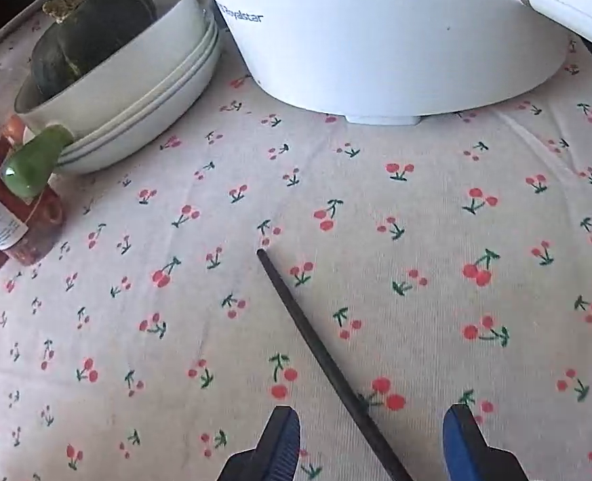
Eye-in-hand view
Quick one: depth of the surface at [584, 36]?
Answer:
roughly 12 centimetres
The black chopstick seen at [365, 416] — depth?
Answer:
roughly 13 centimetres
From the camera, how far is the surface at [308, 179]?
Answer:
roughly 21 centimetres
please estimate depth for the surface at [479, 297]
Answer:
roughly 15 centimetres
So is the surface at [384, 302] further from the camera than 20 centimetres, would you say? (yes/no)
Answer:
no
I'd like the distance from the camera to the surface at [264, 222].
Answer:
roughly 20 centimetres
